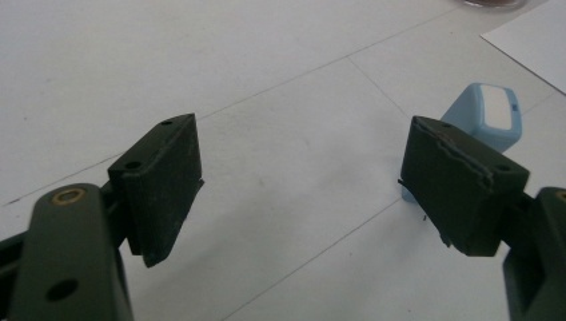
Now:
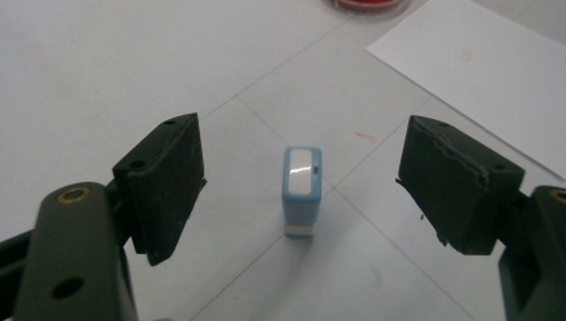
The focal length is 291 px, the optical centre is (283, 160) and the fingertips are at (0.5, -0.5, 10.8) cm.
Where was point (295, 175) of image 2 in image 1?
[491, 109]
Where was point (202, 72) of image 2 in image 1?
[310, 29]
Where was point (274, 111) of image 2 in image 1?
[387, 77]
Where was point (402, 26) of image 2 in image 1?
[521, 20]
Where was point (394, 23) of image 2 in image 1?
[512, 16]
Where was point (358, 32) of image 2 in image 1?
[473, 19]
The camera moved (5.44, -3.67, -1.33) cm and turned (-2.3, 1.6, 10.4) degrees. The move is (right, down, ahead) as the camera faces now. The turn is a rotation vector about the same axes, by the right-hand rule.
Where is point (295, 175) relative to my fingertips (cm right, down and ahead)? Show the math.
In image 1: (491, 109)
Lens distortion: small
With the camera's turn undone = (491, 109) rotated by (2.3, -1.6, -10.4) degrees = (468, 62)
Parallax in x = 468 − 295 = 173 px
Pixels from centre = 468 − 283 = 185 px
Depth = (focal length × move right − pixels from centre × move ahead) / parallax = (291 × 5.44 − 185 × (-1.33)) / 173 = (1583.04 − (-246.05)) / 173 = 1829.09 / 173 = 10.6 cm
Right of the camera = (x − centre x) × depth / focal length = (295 − 283) × 10.6 / 291 = 0.4 cm
Down from the camera = (y − centre y) × depth / focal length = (175 − 160) × 10.6 / 291 = 0.5 cm
Offset = (right, down, depth) − fingertips = (0.4, 0.5, 10.6) − (0.5, -0.5, 10.8) = (-0.1, 1.0, -0.2) cm
Between the fingers? yes
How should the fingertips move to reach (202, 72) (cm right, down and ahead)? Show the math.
In image 1: (310, 29)
Lens distortion: small
With the camera's turn undone = (310, 29) rotated by (2.3, -1.6, -10.4) degrees = (277, 13)
Parallax in x = 277 − 202 = 75 px
Pixels from centre = 277 − 283 = -6 px
Depth = (focal length × move right − pixels from centre × move ahead) / parallax = (291 × 5.44 − (-6) × (-1.33)) / 75 = (1583.04 − 7.98) / 75 = 1575.06 / 75 = 21.0 cm
Right of the camera = (x − centre x) × depth / focal length = (202 − 283) × 21.0 / 291 = -5.8 cm
Down from the camera = (y − centre y) × depth / focal length = (72 − 160) × 21.0 / 291 = -6.4 cm
Offset = (right, down, depth) − fingertips = (-5.8, -6.4, 21.0) − (0.5, -0.5, 10.8) = (-6.3, -5.9, 10.2) cm
Between the fingers? no
